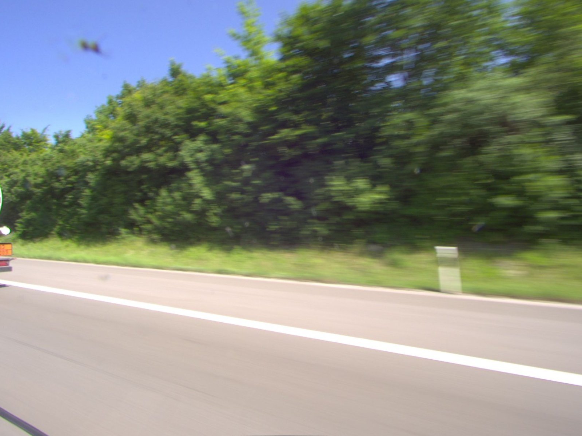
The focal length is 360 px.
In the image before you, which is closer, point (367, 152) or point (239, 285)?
point (239, 285)

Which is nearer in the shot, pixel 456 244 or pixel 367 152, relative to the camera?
pixel 456 244

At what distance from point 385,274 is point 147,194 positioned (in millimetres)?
15942

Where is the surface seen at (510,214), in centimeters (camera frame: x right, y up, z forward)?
(688, 11, 1138)

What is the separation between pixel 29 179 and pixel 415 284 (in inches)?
1145

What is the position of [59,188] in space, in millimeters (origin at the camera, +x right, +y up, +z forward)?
(-16130, 1963, 24523)

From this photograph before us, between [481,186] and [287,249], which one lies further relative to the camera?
[287,249]

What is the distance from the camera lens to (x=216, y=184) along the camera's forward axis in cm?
1792

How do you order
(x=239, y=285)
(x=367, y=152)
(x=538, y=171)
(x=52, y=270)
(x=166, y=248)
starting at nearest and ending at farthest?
(x=239, y=285) → (x=538, y=171) → (x=52, y=270) → (x=367, y=152) → (x=166, y=248)

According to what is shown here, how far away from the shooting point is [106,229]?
22.0 meters

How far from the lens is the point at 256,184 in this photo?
15.6 meters

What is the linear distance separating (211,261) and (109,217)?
11201 millimetres

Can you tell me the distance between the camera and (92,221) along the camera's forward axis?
73.4 ft

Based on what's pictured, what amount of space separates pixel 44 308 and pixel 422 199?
37.4 ft

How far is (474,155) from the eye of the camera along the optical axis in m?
12.8

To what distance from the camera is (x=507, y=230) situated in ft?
38.2

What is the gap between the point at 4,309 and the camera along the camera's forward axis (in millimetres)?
6694

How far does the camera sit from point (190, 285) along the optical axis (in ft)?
31.1

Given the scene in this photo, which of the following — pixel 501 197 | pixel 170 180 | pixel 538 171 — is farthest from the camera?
pixel 170 180

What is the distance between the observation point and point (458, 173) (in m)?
12.3

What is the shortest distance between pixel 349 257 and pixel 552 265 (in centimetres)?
600

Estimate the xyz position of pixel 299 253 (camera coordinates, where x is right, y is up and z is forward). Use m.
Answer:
(0.34, -1.39, 14.29)

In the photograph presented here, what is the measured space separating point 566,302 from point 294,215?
30.5ft
